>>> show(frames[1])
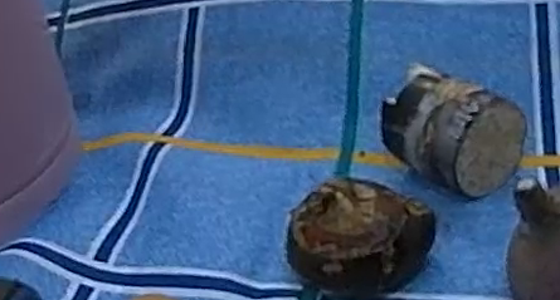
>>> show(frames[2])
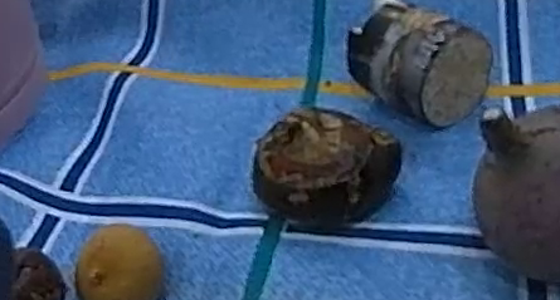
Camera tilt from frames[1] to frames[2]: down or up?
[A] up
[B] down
B
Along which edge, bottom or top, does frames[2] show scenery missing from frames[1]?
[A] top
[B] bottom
B
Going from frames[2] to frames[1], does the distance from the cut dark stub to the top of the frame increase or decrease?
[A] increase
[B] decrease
A
